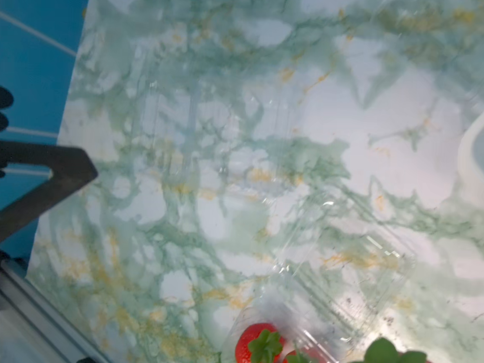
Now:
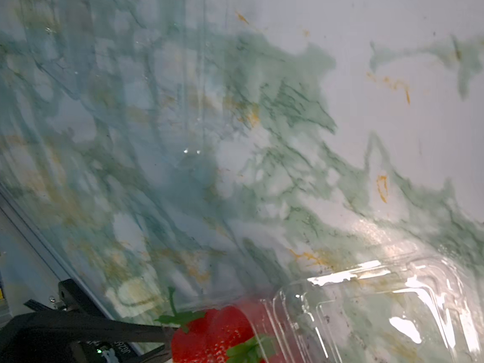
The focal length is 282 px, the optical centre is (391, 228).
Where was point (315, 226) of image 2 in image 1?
[338, 236]
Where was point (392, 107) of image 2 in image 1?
[381, 161]
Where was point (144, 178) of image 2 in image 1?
[203, 236]
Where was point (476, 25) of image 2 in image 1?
[415, 122]
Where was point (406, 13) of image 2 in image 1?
[383, 121]
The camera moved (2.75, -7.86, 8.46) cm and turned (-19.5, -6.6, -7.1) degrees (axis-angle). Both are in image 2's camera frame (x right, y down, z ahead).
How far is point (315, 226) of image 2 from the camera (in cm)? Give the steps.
In image 1: (338, 236)
Lens distortion: small
With the camera's turn undone = (338, 236) rotated by (19.5, 6.6, 7.1) degrees = (375, 133)
Disparity in y = 133 - 226 = -93 px
Pixels from centre = 133 - 228 = -95 px
Depth = (focal length * move down - pixels from centre * move ahead) / disparity = (282 * (-7.86) - (-95) * 8.46) / (-93) = (-2216.52 - (-803.7)) / (-93) = -1412.82 / (-93) = 15.2 cm
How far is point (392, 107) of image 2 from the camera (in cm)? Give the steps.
In image 1: (381, 161)
Lens distortion: small, but non-square pixels can throw off triangulation
Depth: about 11.7 cm
